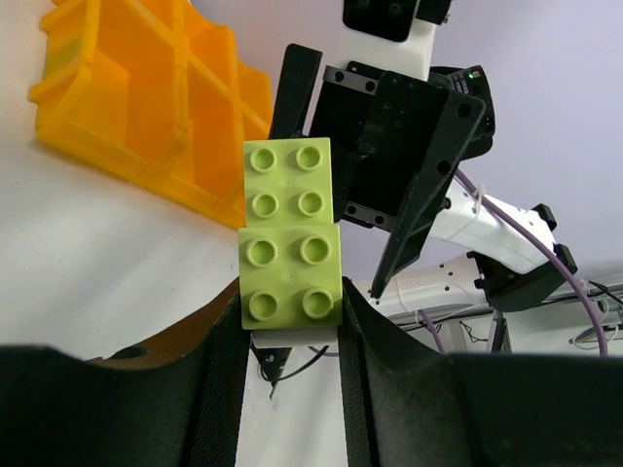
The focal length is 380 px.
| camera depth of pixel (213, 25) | 24.5 in |
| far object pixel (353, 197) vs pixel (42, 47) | pixel (42, 47) |
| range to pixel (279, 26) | 27.4 in |
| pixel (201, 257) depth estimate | 20.8 in |
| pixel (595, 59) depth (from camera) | 24.2 in |
